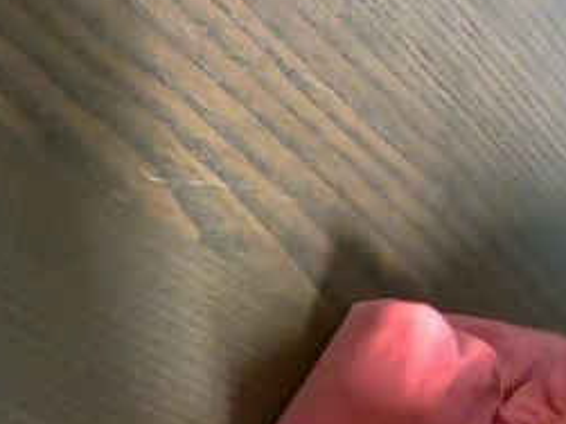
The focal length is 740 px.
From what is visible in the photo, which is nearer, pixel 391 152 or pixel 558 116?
pixel 391 152

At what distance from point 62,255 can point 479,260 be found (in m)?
0.184

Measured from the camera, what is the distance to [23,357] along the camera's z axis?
19.3 centimetres

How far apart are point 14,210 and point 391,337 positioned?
4.79 inches

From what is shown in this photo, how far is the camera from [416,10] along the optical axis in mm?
296

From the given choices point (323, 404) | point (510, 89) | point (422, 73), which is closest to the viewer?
point (323, 404)

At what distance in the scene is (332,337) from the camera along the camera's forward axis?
0.877ft

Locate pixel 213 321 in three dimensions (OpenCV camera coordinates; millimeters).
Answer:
(-23, 35, 235)

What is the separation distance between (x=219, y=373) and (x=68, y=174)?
0.082 metres

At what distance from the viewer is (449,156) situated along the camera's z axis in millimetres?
308

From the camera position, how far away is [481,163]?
0.321m

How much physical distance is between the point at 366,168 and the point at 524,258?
0.334ft

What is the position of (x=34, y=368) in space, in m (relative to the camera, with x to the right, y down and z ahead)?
(-0.069, 0.044, 0.195)

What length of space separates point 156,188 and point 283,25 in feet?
0.242

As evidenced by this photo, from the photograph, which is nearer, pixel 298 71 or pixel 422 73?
pixel 298 71

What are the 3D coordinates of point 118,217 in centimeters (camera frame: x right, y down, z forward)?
(-4.9, 0.2, 21.3)

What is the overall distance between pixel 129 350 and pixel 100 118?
0.228 feet

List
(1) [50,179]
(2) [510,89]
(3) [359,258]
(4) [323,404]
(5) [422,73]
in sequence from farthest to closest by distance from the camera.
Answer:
(2) [510,89]
(5) [422,73]
(3) [359,258]
(4) [323,404]
(1) [50,179]

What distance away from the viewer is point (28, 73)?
0.195m

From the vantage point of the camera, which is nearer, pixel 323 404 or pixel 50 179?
pixel 50 179

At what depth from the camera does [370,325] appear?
241 mm

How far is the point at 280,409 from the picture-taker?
25.3 centimetres

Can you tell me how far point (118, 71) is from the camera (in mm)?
214
